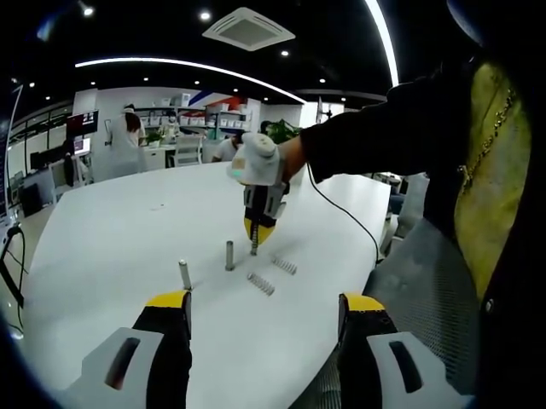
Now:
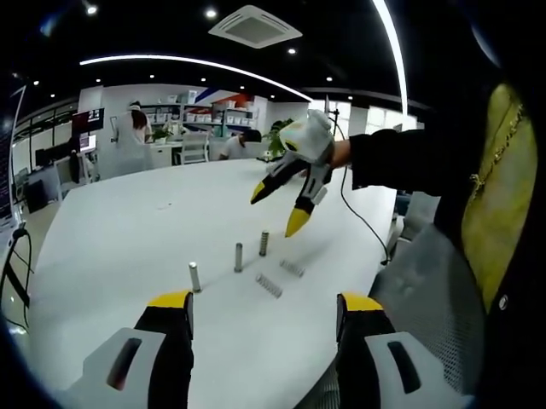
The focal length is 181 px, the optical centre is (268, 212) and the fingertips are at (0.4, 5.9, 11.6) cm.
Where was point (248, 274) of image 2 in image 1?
[240, 272]
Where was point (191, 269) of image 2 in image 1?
[181, 266]
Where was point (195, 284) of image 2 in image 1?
[186, 282]
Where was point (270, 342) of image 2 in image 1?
[263, 340]
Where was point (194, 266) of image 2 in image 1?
[184, 263]
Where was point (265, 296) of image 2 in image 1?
[257, 293]
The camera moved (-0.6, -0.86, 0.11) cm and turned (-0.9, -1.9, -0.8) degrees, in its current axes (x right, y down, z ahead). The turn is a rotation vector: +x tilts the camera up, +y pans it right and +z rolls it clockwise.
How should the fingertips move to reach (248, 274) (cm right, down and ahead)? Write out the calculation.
Match in image 1: (240, 272)
Lens distortion: small
Without the rotation = (240, 272) rotated by (0.9, 1.9, 0.8) degrees = (245, 268)
Disparity in y = 268 - 274 = -6 px, too small to triangulate
Estimated depth ~ 31.2 cm
Right of the camera ~ -3.7 cm
Down from the camera ~ 11.3 cm
Offset = (right, down, depth) - fingertips = (-3.7, 11.3, 31.2) - (0.4, 5.9, 11.6) = (-4.1, 5.4, 19.6) cm
Between the fingers? no
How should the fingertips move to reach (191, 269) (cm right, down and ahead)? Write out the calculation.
Match in image 1: (181, 266)
Lens distortion: too large to triangulate
Estimated depth ~ 23.3 cm
Right of the camera ~ -11.1 cm
Down from the camera ~ 8.2 cm
Offset = (right, down, depth) - fingertips = (-11.1, 8.2, 23.3) - (0.4, 5.9, 11.6) = (-11.5, 2.3, 11.7) cm
Between the fingers? no
